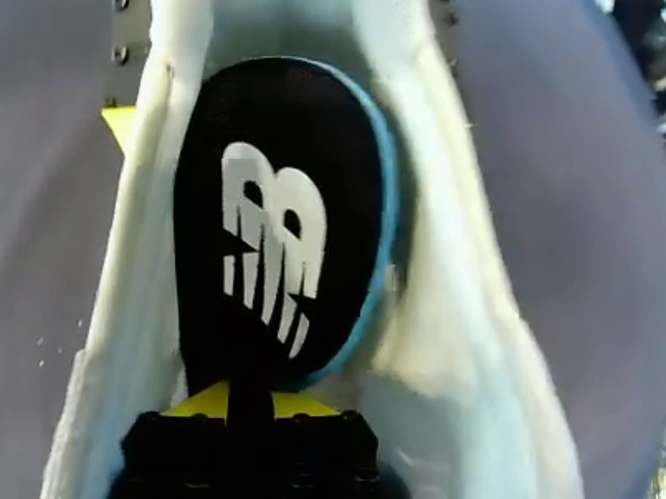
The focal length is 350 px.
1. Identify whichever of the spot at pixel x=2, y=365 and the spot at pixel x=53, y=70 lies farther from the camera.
The spot at pixel x=53, y=70.
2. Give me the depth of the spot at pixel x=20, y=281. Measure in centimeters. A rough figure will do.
12 centimeters.
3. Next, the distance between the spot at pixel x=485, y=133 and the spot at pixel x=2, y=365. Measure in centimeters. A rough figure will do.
29 centimeters.
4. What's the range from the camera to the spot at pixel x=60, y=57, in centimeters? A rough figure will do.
13 centimeters.
